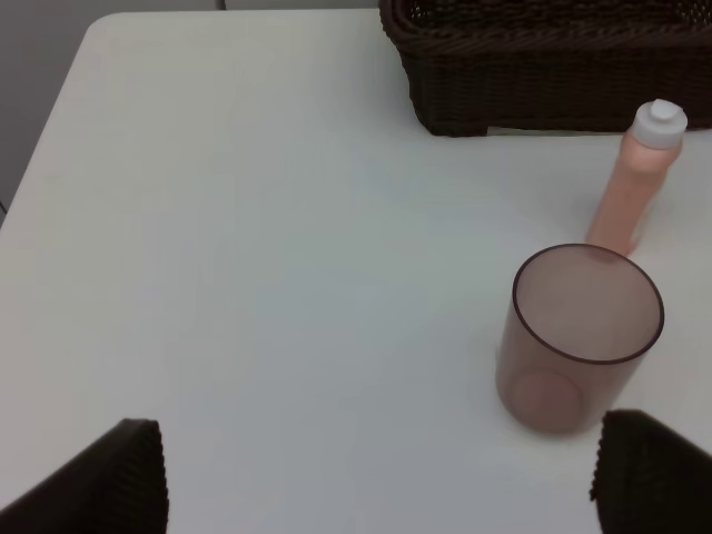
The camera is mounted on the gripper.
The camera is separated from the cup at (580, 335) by 0.387 m.
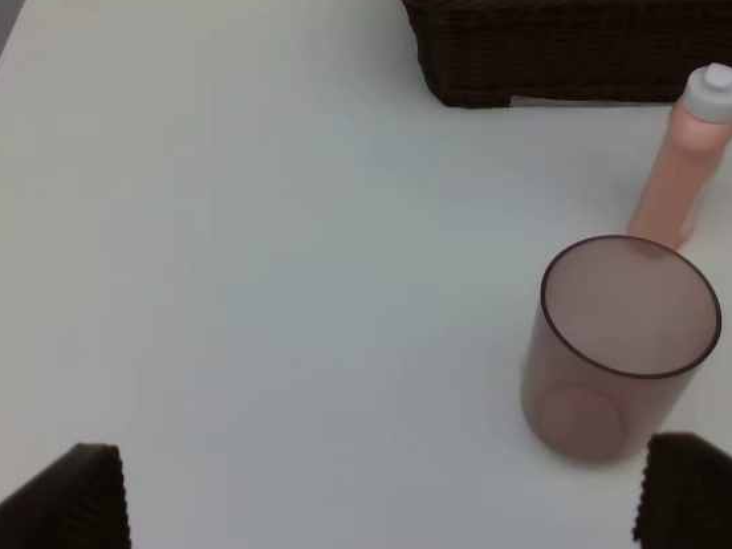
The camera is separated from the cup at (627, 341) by 0.387 m.
